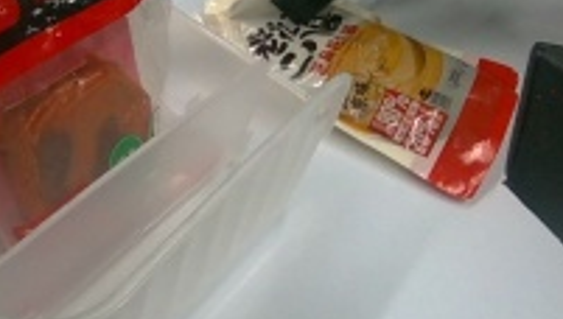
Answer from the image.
Question: I'd like the distance from the camera to the surface at x=208, y=281. (Unit: centimetres) A rough figure will do.
Answer: 21

Question: I'd like the distance from the camera to the surface at x=315, y=68. (Unit: centimetres) A rough figure will do.
Answer: 30

Question: I'd like the distance from the camera to the surface at x=211, y=9. (Unit: centimetres) A rough figure will do.
Answer: 32

Question: I'd like the distance from the camera to the surface at x=413, y=267. (Unit: centimetres) A rough figure will do.
Answer: 26

Question: I'd like the distance from the camera to the surface at x=368, y=93. (Unit: centimetres) A rough figure will do.
Answer: 30

Question: I'd like the distance from the camera to the surface at x=390, y=272. (Unit: centimetres) A rough figure will do.
Answer: 25

Question: In this image, is the surface at x=326, y=9 over 60 centimeters away from the camera?
Answer: no

